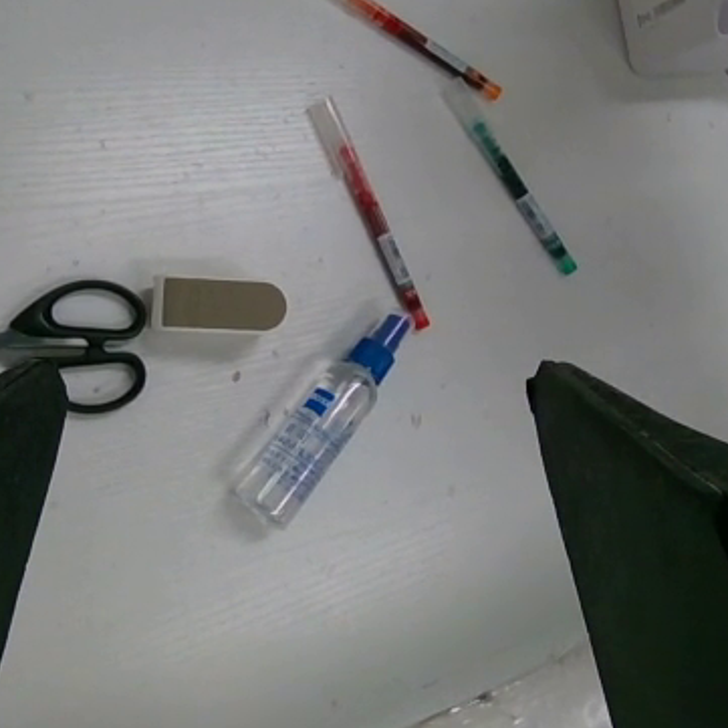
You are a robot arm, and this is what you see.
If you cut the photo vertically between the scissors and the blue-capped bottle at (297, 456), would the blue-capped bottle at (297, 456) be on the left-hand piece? no
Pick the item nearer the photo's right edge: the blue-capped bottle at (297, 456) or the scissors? the blue-capped bottle
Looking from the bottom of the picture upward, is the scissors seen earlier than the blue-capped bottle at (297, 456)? no
